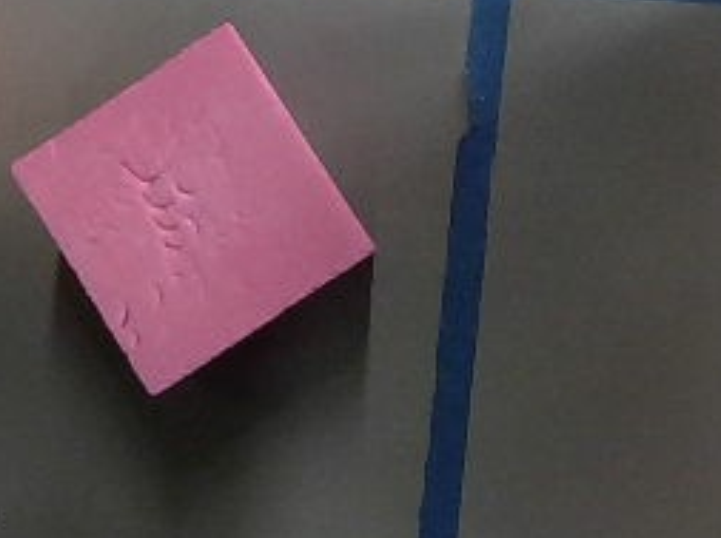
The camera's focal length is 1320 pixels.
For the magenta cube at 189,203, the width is 0.059 m.
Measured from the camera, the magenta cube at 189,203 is 0.294 m away.
